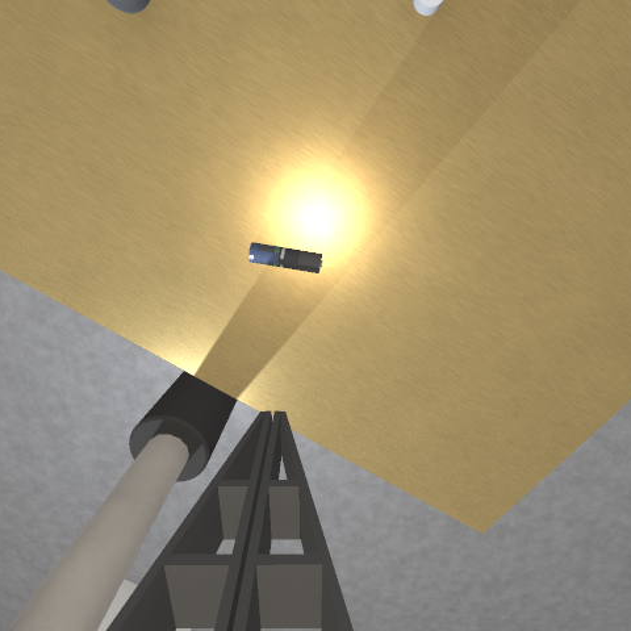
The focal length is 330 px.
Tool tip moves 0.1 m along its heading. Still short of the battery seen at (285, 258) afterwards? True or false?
True
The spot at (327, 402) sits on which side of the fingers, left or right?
Right
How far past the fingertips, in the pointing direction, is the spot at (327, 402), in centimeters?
24.1 cm
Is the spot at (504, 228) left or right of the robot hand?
Right
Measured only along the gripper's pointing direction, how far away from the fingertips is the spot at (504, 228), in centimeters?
23.4 cm
